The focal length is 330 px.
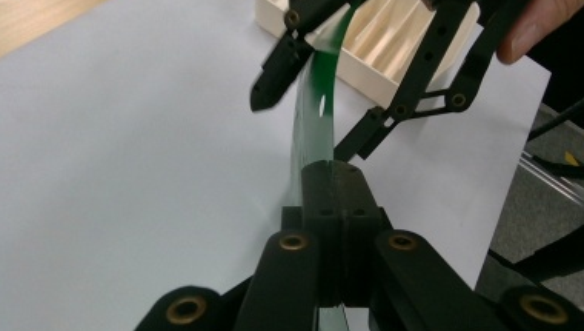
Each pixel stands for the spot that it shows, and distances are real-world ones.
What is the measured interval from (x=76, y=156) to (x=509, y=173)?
1.539 ft

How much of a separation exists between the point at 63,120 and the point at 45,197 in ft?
0.243

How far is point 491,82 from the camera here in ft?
1.518

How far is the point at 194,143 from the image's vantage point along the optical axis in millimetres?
325

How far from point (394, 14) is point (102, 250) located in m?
0.443

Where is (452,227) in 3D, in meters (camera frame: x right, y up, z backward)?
(0.171, -0.065, -0.350)

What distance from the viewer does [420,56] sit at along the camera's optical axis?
155 mm

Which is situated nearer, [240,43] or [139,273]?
[139,273]

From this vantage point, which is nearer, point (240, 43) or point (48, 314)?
point (48, 314)

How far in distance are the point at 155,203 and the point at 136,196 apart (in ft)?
0.060

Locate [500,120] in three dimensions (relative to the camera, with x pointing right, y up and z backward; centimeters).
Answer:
(27.5, 5.9, -43.5)

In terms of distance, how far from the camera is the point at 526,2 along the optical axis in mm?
150

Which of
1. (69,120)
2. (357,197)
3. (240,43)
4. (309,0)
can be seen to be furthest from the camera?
(240,43)

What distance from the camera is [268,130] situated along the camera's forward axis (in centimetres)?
35.0

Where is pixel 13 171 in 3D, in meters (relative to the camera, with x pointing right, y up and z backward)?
(-0.232, -0.005, -0.279)

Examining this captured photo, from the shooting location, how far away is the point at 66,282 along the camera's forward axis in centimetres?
25.5

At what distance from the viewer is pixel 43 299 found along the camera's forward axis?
9.73 inches

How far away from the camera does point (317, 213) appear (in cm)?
8.3

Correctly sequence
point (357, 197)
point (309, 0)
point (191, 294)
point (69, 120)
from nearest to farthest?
point (191, 294) < point (357, 197) < point (309, 0) < point (69, 120)

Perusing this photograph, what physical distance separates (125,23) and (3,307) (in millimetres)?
287

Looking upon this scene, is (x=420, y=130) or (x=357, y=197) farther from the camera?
(x=420, y=130)

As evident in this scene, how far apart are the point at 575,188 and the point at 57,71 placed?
166.2 centimetres

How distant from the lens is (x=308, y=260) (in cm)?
6.7
